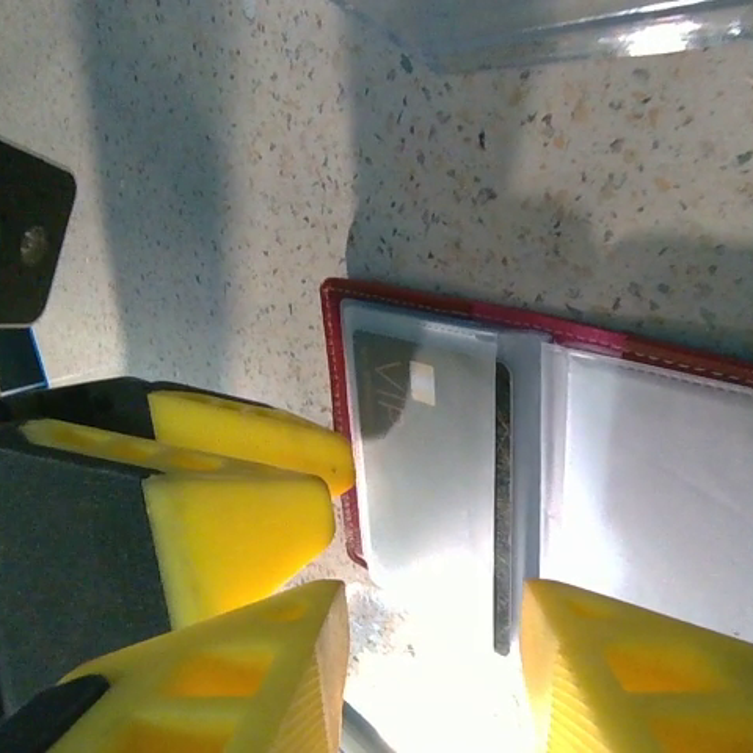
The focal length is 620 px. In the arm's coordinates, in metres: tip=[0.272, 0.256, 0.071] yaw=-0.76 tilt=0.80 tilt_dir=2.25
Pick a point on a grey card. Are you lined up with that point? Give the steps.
Grey card: pixel (422, 447)
Spot straight below the gripper: (633, 471)
Offset right in the image: about -0.053 m
Offset up in the image: about -0.009 m, ignoring height (the point only appears above the landing spot because of the viewpoint)
Image right, in the arm's axes = (cos(yaw), sin(yaw)) = (cos(-0.76), sin(-0.76)) = (0.725, -0.689)
Image up, in the arm's axes = (-sin(yaw), cos(yaw)) = (0.689, 0.725)
Move = offset right * image right + offset up * image up = -0.053 * (0.725, -0.689) + (-0.009) * (0.689, 0.725) = (-0.045, 0.030) m
Target = tip + move = (0.272, 0.256) + (-0.045, 0.030) = (0.227, 0.286) m
Distance to move = sqrt((-0.045)^2 + 0.030^2) = 0.054 m
Lined up (within 0.02 m)? 0.054 >= 0.02, so no
